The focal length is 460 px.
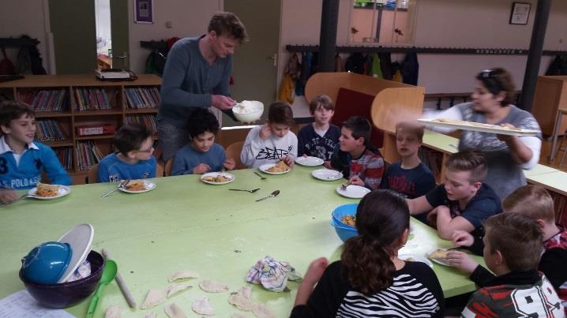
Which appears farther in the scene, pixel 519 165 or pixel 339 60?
pixel 339 60

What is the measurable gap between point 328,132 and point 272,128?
50 centimetres

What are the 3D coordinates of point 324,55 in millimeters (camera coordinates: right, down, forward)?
(428, -1089, 4871)

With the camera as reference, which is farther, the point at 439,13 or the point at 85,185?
the point at 439,13

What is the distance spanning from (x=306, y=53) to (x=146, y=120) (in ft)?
8.72

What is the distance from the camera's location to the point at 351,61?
23.0ft

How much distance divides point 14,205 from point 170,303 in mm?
1091

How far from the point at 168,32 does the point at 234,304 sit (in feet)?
16.6

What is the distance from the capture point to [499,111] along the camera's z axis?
7.02 feet

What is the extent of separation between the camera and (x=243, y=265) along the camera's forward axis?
160 centimetres

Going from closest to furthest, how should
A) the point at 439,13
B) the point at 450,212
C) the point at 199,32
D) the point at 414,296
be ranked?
the point at 414,296
the point at 450,212
the point at 199,32
the point at 439,13

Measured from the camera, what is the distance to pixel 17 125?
8.07ft

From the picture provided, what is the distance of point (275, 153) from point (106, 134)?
257 cm

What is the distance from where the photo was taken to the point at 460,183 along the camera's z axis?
1.97m

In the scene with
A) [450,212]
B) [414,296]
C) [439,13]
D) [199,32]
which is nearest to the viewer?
[414,296]

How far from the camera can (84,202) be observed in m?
2.10

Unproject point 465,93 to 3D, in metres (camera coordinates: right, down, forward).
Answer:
(3.26, -1.17, 8.29)

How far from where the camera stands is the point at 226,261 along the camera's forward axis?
1.63m

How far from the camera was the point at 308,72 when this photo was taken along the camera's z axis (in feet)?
21.8

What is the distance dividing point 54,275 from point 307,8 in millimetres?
5971

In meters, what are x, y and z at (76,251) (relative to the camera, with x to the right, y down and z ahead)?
(-0.60, 0.27, 1.35)

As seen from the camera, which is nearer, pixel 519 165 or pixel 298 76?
pixel 519 165

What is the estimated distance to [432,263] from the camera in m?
1.66
